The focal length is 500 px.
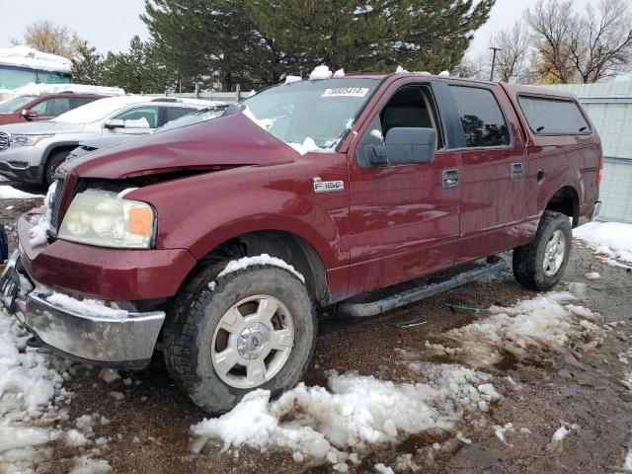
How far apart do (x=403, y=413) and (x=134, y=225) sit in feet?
5.49

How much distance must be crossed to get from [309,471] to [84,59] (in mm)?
38612

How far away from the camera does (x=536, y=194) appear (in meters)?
4.35

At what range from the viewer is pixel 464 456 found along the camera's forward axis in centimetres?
238

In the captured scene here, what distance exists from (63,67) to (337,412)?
67.5 feet

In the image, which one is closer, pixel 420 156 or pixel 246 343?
pixel 246 343

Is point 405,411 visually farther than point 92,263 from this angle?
Yes

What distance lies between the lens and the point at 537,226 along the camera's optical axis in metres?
4.55

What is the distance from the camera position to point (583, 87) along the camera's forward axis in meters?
9.43

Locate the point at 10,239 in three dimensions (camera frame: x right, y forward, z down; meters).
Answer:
(-3.43, 5.58, 0.03)

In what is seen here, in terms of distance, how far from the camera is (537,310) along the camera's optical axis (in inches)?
169

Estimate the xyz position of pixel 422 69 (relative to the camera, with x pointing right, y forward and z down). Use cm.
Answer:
(334, 1566, -526)

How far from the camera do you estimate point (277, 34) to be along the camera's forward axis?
15.9m

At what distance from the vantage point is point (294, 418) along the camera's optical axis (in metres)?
2.56

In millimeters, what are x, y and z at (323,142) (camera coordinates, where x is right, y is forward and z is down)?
(45, 2996, -567)

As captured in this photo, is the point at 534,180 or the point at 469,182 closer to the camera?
the point at 469,182

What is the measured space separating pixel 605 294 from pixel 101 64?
117 ft

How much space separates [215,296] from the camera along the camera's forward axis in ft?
7.70

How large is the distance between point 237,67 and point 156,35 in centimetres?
394

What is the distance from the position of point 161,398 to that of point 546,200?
364 centimetres

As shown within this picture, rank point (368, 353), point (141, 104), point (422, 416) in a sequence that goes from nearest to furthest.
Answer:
point (422, 416), point (368, 353), point (141, 104)

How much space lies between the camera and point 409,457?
7.66ft

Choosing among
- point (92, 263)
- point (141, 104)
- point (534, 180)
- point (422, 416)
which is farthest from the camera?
point (141, 104)
